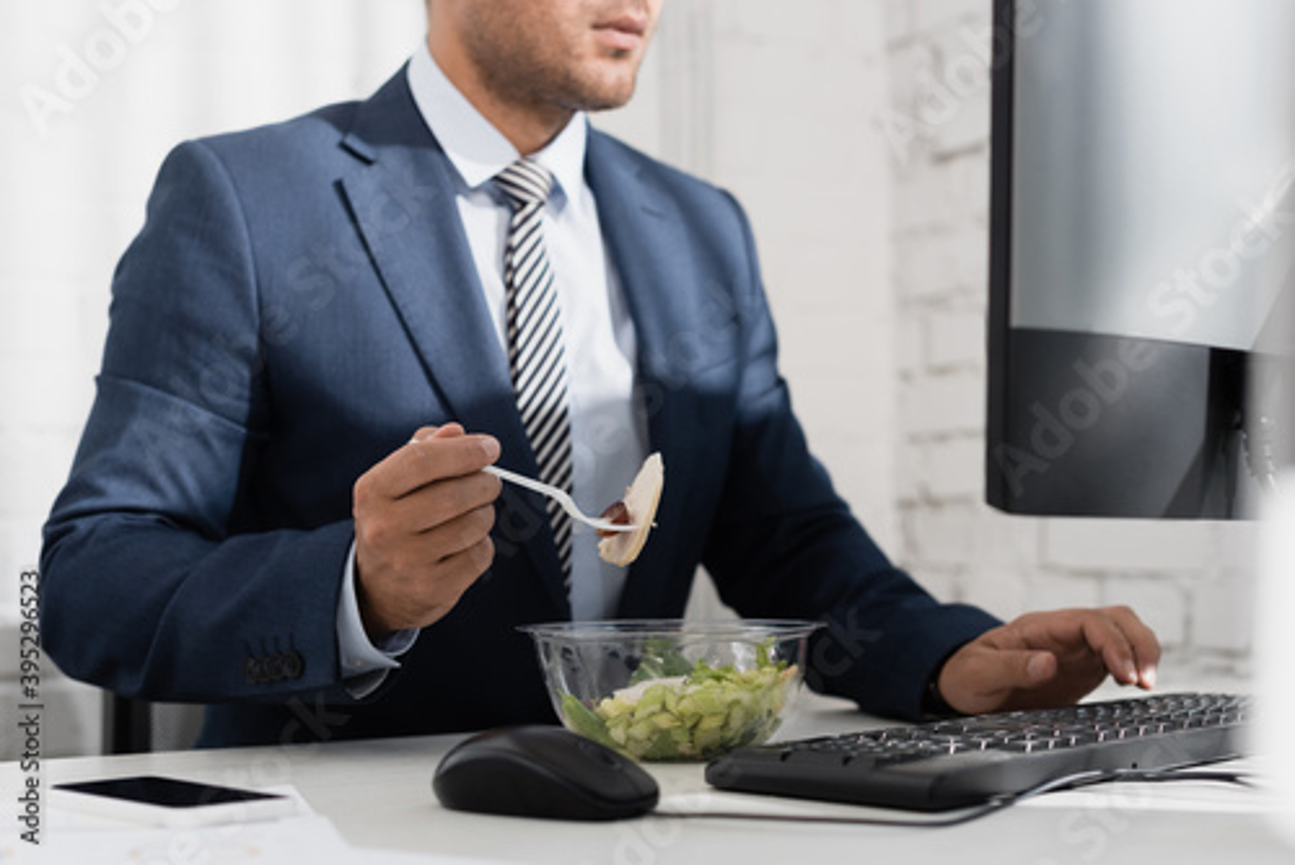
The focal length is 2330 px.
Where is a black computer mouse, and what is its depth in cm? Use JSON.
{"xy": [542, 778], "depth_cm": 117.6}
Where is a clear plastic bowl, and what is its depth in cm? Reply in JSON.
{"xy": [674, 682], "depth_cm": 137.3}
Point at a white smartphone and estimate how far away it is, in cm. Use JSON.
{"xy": [169, 801], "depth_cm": 119.4}
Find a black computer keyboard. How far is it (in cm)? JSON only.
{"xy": [993, 752], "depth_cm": 124.8}
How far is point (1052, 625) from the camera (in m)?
1.65
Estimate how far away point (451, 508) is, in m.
1.38
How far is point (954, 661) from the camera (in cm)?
167.0
